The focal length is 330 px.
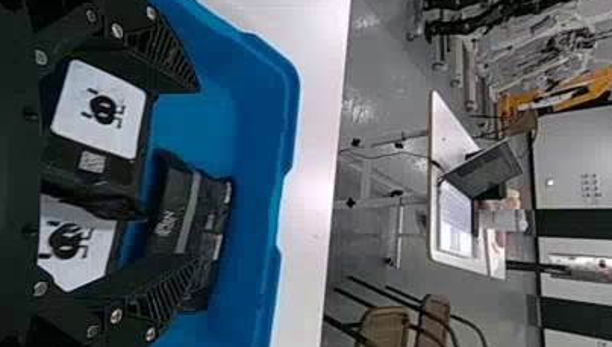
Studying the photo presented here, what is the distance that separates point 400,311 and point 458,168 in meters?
0.684

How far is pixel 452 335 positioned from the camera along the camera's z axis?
1409 mm

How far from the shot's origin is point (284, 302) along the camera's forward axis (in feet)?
1.410

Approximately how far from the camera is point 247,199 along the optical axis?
0.353 meters

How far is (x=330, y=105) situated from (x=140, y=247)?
1.204ft

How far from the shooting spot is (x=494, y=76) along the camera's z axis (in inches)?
189.78

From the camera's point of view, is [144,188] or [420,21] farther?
[420,21]

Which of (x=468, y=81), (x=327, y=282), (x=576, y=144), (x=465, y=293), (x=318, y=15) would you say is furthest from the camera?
(x=576, y=144)

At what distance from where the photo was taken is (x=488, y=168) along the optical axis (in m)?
1.133

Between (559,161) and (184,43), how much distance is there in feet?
32.534

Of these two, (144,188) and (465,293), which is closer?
(144,188)

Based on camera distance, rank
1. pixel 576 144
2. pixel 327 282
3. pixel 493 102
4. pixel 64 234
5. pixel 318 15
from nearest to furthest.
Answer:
pixel 64 234
pixel 318 15
pixel 327 282
pixel 493 102
pixel 576 144

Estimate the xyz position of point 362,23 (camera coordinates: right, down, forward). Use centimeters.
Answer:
(39.4, -104.1, 225.5)

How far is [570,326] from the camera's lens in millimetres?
6788

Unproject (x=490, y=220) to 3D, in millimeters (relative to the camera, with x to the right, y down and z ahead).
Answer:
(787, 201, 1379)

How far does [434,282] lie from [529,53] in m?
3.527

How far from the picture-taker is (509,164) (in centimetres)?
115.2

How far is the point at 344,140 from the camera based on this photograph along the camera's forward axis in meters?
1.975

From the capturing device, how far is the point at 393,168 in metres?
2.474

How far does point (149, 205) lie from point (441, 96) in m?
3.643

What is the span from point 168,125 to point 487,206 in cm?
140.4

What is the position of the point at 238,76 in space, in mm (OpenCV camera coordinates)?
(-74, -107, 363)

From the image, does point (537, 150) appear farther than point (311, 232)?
Yes
